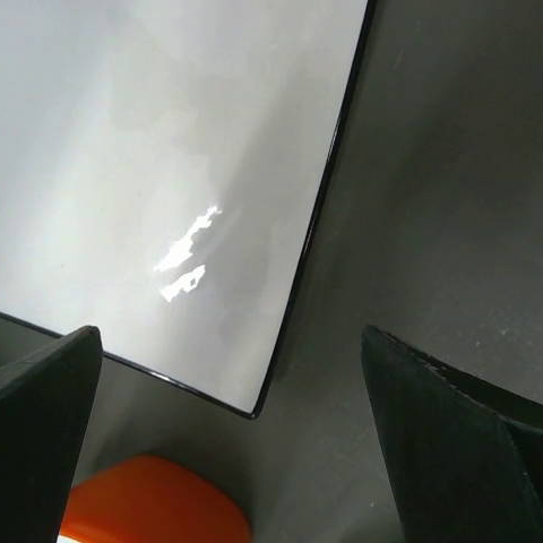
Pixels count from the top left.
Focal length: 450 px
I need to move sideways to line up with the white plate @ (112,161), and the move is 5 cm left.
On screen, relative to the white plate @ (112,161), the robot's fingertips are lower.
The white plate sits 20 cm from the camera.
